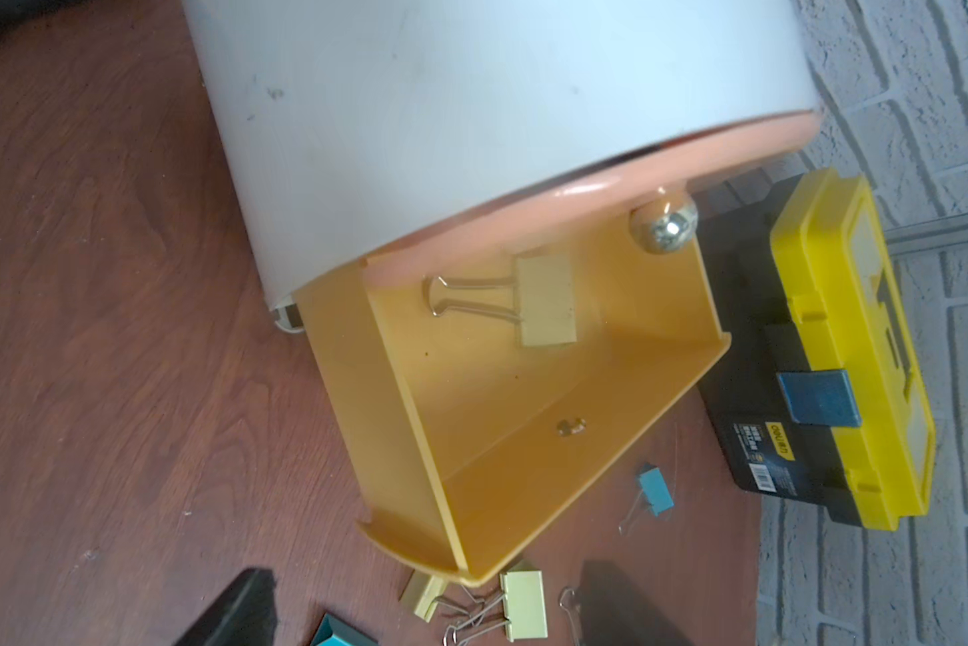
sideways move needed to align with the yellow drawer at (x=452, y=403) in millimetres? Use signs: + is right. 10
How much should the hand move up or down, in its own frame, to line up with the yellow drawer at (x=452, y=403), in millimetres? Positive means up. -54
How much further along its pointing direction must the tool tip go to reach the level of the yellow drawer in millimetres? 130
